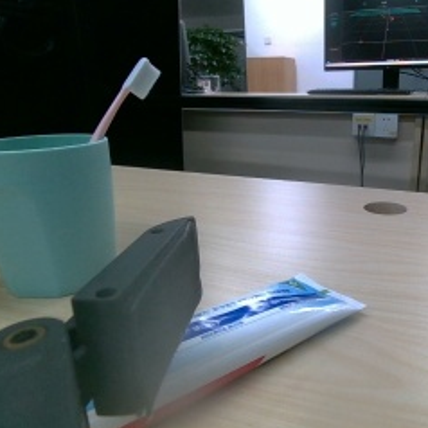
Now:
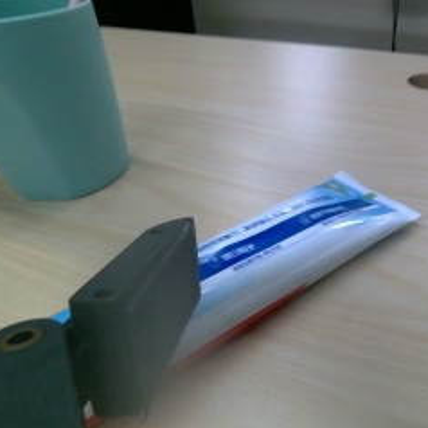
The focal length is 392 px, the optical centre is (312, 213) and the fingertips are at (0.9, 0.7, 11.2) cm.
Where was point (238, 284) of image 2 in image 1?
[204, 350]
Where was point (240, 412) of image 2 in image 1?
out of view
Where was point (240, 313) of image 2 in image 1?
[203, 376]
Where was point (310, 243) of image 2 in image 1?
[268, 321]
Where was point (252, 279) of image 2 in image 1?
[217, 346]
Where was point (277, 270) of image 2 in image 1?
[239, 341]
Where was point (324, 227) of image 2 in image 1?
[282, 310]
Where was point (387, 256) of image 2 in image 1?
[336, 339]
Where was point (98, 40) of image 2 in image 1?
[107, 169]
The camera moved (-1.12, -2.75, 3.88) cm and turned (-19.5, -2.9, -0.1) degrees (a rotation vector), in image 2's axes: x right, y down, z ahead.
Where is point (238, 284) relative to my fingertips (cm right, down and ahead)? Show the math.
Match in image 1: (204, 350)
Lens distortion: small
Without the rotation = (204, 350) rotated by (19.5, 2.9, 0.1) degrees = (230, 210)
Parallax in y = 210 - 284 = -74 px
Pixels from centre = 210 - 213 = -3 px
Depth = (focal length × move down - pixels from centre × move ahead) / parallax = (392 × (-2.75) - (-3) × 3.88) / (-74) = (-1078 - (-11.64)) / (-74) = -1066.36 / (-74) = 14.4 cm
Right of the camera = (x - centre x) × depth / focal length = (238 - 312) × 14.4 / 392 = -2.7 cm
Down from the camera = (y - centre y) × depth / focal length = (284 - 213) × 14.4 / 392 = 2.6 cm
From the fingertips = (right, down, depth) - fingertips = (-2.7, 2.6, 14.4) - (0.9, 0.7, 11.2) = (-3.6, 1.9, 3.2) cm
Between the fingers? no
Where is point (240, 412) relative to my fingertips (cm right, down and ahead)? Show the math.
Match in image 1: out of view, so can't triangulate
Depth ≈ 13.2 cm
Right of the camera = (x - centre x) × depth / focal length = (240 - 312) × 13.2 / 392 = -2.4 cm
Down from the camera = (y - centre y) × depth / focal length = (412 - 213) × 13.2 / 392 = 6.7 cm
From the fingertips = (right, down, depth) - fingertips = (-2.4, 6.7, 13.2) - (0.9, 0.7, 11.2) = (-3.3, 6.0, 2.0) cm
Between the fingers? no
